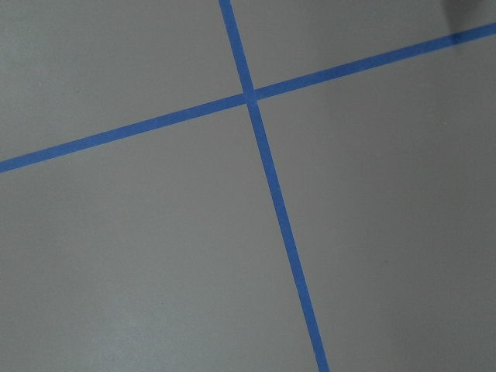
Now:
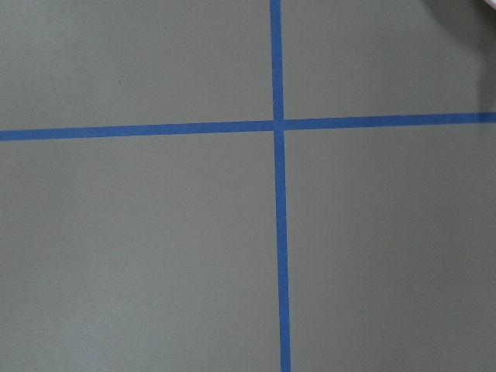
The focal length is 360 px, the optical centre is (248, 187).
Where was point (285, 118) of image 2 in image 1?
[255, 87]
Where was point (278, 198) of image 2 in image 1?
[268, 171]
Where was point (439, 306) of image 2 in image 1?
[455, 241]
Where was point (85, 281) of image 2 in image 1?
[94, 302]
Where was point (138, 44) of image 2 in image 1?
[86, 48]
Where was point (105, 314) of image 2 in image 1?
[121, 330]
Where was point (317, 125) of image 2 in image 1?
[289, 87]
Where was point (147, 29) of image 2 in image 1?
[92, 29]
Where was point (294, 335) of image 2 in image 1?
[317, 306]
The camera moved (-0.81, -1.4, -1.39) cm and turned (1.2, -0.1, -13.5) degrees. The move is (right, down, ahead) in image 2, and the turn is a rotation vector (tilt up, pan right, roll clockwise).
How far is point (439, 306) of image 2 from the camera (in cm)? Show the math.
Match in image 1: (455, 241)
Lens distortion: small
With the camera's turn undone = (455, 241) rotated by (-1.2, 0.1, 13.5) degrees = (437, 296)
Shift in y = 296 - 306 = -10 px
Pixels from centre = 296 - 187 = 109 px
Depth = (focal length * move down - pixels from centre * move ahead) / shift = (360 * (-1.4) - 109 * (-1.39)) / (-10) = (-504 - (-151.51)) / (-10) = -352.49 / (-10) = 35.2 cm
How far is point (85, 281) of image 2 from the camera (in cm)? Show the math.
Match in image 1: (94, 302)
Lens distortion: small
With the camera's turn undone = (94, 302) rotated by (-1.2, 0.1, 13.5) degrees = (70, 271)
Shift in x = 70 - 85 = -15 px
Pixels from centre = 70 - 248 = -178 px
Depth = (focal length * move right - pixels from centre * move ahead) / shift = (360 * (-0.81) - (-178) * (-1.39)) / (-15) = (-291.6 - 247.42) / (-15) = -539.02 / (-15) = 35.9 cm
